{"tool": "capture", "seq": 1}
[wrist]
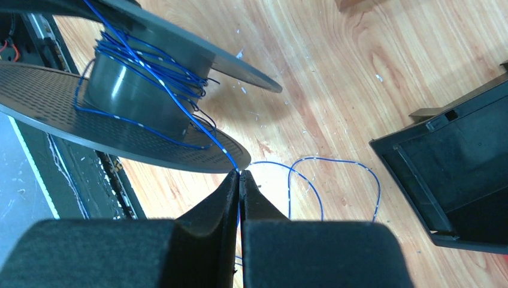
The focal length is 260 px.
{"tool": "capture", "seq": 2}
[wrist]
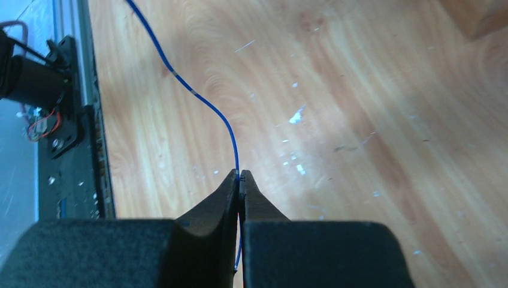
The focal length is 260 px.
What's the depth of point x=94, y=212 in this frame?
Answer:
30.5 centimeters
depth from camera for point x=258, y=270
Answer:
3.0 centimeters
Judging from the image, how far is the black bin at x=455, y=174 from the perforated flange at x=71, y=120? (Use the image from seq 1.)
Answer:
33.5 centimeters
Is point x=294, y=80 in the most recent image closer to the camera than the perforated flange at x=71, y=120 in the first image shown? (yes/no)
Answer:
No
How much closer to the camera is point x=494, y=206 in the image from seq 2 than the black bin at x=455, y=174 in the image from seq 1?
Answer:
12.3 centimeters
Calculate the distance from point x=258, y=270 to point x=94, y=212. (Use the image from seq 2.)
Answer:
34.0 centimeters
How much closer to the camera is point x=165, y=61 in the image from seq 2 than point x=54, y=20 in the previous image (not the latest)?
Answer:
7.9 centimeters
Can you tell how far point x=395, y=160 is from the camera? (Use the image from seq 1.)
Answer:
24.7 centimeters
